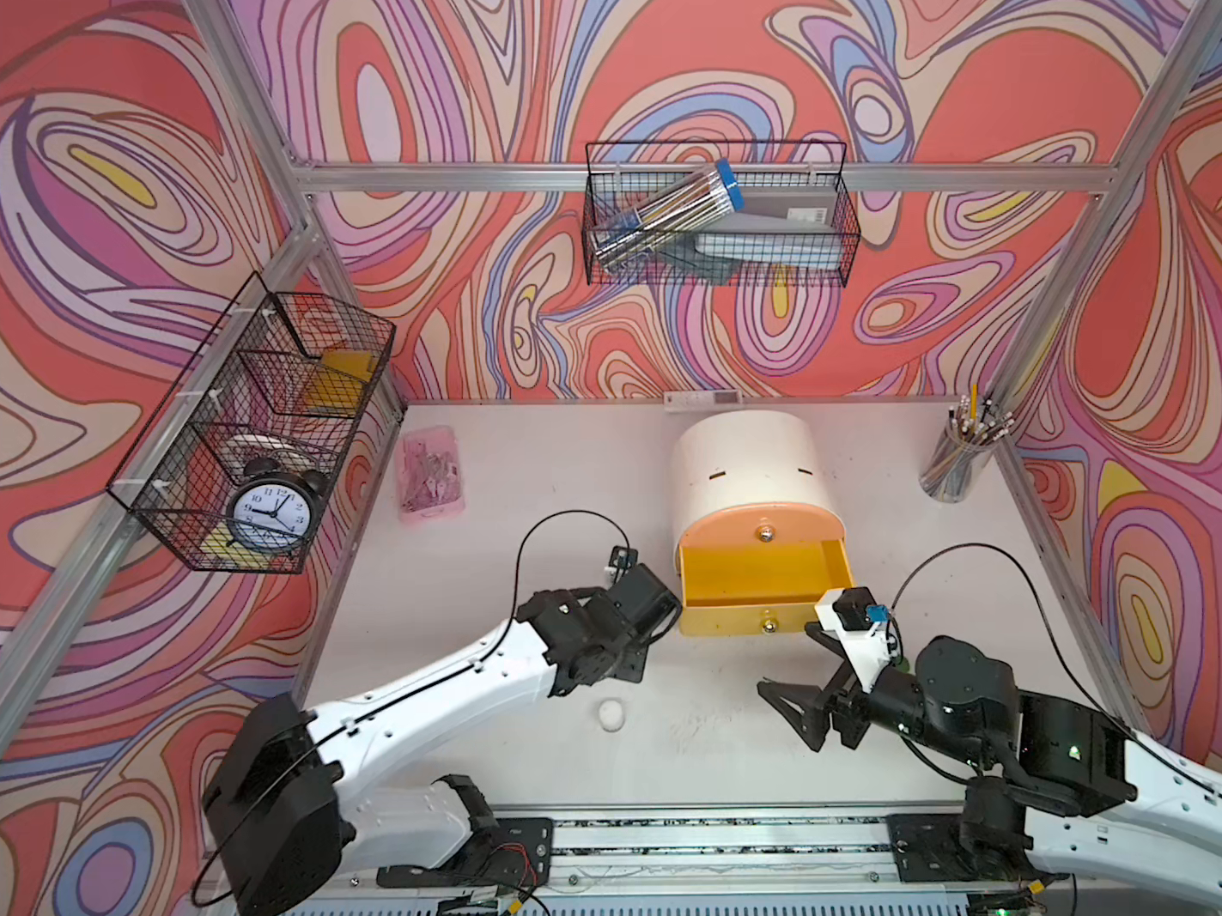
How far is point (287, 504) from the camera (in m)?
0.695
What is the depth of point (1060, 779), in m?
0.485
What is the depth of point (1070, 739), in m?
0.509
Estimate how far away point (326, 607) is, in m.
1.007
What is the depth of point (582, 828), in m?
0.776
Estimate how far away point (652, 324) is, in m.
1.135
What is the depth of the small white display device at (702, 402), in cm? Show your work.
Edges: (662, 403), (742, 400)
Actual span ≈ 15.6 cm
Apparent span = √((742 - 662)² + (403 - 400)²) = 80 px
Focal length ≈ 630 px
Distance = focal length × actual span / apparent span = 630 × 15.6 / 80 = 122.8 cm
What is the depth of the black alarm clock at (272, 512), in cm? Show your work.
Edges: (259, 554), (284, 471)
Actual span ≈ 9.1 cm
Apparent span = √((284 - 259)² + (554 - 471)²) = 87 px
Distance = focal length × actual span / apparent span = 630 × 9.1 / 87 = 65.9 cm
